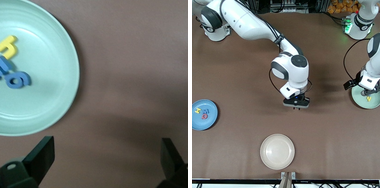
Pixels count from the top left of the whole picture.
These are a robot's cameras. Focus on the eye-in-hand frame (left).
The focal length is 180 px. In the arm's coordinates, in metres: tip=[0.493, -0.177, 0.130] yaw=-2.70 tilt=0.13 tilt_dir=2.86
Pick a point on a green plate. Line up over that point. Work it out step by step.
Green plate: at (48, 57)
Where the gripper would land: (105, 100)
Error right in the image ≈ -0.084 m
Error up in the image ≈ 0.075 m
Image right, in the arm's axes = (cos(yaw), sin(yaw)) = (cos(-2.70), sin(-2.70)) = (-0.904, -0.427)
Image up, in the arm's axes = (-sin(yaw), cos(yaw)) = (0.427, -0.904)
Move = error right × image right + error up × image up = -0.084 × (-0.904, -0.427) + 0.075 × (0.427, -0.904) = (0.108, -0.032) m
New position = tip + move = (0.493, -0.177) + (0.108, -0.032) = (0.601, -0.209) m
Length of the move = √(0.108² + (-0.032)²) = 0.113 m
Lined up before the move (within 0.02 m)? 0.113 ≥ 0.02, so no
